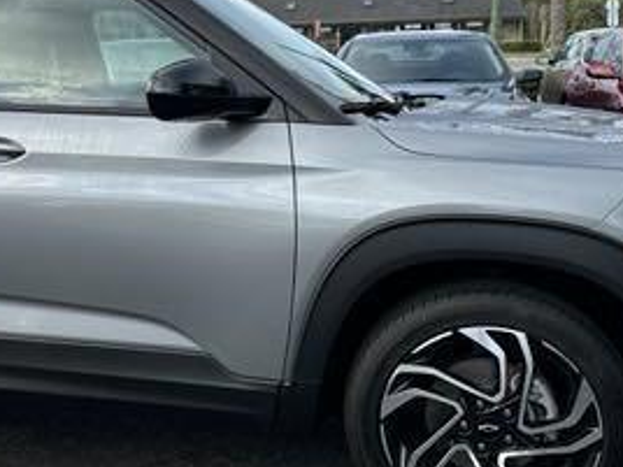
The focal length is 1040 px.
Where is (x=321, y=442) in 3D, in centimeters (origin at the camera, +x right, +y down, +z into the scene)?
(3, 76, 388)

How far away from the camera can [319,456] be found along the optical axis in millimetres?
3745

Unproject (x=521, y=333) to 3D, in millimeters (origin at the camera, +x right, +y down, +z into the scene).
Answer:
(552, 264, 2910)

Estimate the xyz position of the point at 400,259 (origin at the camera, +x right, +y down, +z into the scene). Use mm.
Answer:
(234, 67, 2865)

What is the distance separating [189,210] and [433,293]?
71 centimetres

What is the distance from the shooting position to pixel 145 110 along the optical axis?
296 centimetres

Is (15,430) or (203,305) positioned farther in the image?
(15,430)

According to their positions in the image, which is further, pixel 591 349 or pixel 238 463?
pixel 238 463

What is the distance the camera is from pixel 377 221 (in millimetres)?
2854

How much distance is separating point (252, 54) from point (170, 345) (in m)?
0.88

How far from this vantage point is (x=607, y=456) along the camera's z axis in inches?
117

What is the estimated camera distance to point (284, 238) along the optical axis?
288 centimetres

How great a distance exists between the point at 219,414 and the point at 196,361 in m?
0.18

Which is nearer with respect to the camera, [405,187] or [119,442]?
[405,187]

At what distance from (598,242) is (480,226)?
0.30 m

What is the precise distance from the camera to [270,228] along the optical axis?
287 centimetres

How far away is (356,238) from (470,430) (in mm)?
627

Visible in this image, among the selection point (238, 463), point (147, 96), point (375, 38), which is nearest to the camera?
point (147, 96)

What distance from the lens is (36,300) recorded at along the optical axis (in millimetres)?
3013

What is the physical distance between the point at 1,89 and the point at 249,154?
807 mm

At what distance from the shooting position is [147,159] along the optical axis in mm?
2910

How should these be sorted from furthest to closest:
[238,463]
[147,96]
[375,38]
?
[375,38], [238,463], [147,96]

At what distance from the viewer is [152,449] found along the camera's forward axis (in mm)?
3741
